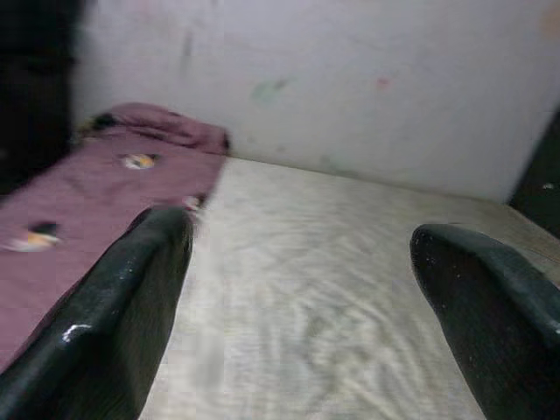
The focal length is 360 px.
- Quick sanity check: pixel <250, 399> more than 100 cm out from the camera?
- No
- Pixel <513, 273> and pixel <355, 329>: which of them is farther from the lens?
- Pixel <355, 329>.
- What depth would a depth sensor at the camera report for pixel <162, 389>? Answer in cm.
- Depth: 50.4 cm.
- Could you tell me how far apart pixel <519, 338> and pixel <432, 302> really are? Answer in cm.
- Best guess: 3.2 cm.
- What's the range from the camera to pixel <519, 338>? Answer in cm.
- I'd say 6.2 cm.
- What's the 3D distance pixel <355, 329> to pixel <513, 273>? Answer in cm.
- Approximately 66.4 cm.
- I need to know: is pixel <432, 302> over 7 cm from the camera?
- Yes
